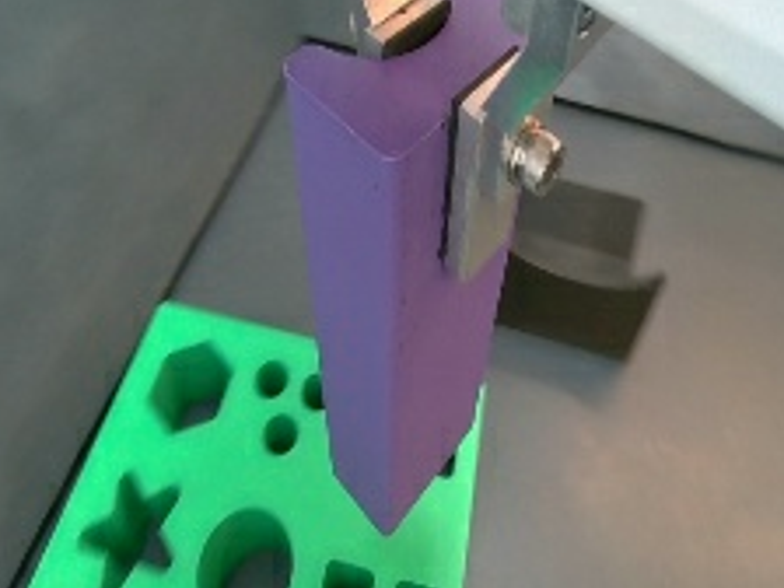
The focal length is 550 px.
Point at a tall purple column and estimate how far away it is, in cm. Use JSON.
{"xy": [404, 344], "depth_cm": 15.7}
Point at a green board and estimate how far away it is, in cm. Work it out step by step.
Pixel: (204, 579)
Edge pixels: (57, 530), (464, 573)
Apparent span = sqrt((464 - 57)**2 + (573 - 530)**2) = 409 px
Real span ~ 23.2 cm
Depth = focal length * real span / apparent span = 550 * 23.2 / 409 = 31.2 cm
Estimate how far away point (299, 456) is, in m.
0.333
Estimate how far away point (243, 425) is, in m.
0.343
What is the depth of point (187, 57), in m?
0.465
